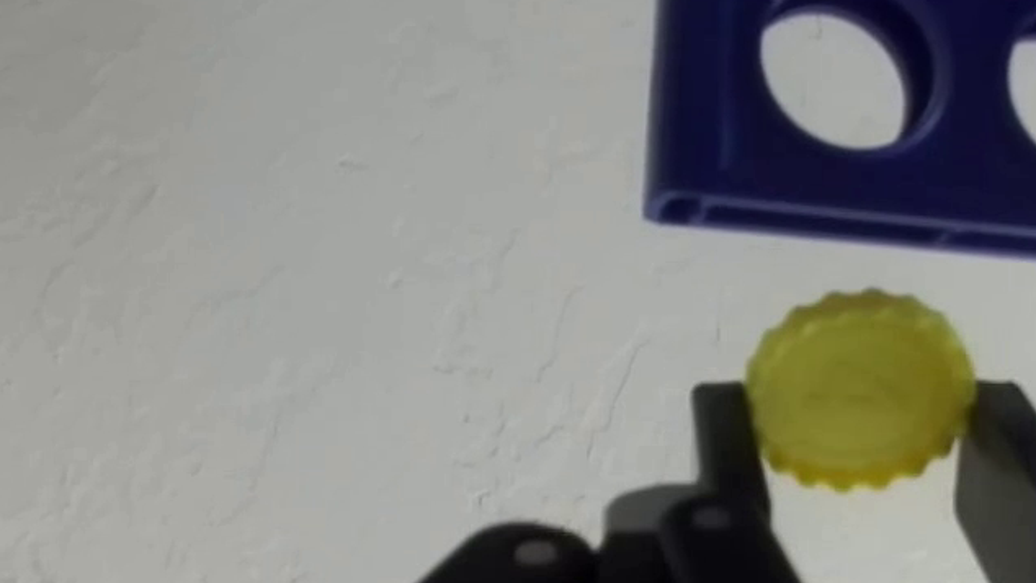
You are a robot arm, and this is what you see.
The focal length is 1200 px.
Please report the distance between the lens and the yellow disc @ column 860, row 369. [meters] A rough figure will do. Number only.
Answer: 0.16
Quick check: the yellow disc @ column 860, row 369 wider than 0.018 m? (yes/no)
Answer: Yes
